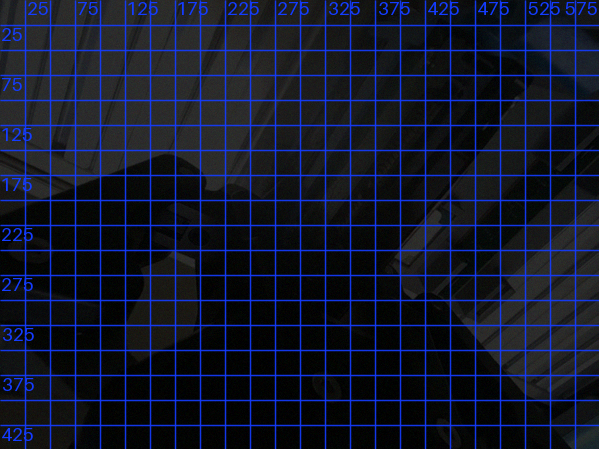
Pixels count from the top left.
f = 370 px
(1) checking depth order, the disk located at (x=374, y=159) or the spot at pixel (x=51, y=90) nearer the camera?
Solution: disk located at (x=374, y=159)
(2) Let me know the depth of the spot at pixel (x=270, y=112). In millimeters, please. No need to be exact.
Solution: 220
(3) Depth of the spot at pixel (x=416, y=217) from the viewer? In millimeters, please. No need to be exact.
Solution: 95
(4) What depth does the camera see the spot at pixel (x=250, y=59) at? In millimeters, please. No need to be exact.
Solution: 205
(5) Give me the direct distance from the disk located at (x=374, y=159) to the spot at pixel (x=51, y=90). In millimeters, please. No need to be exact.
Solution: 210
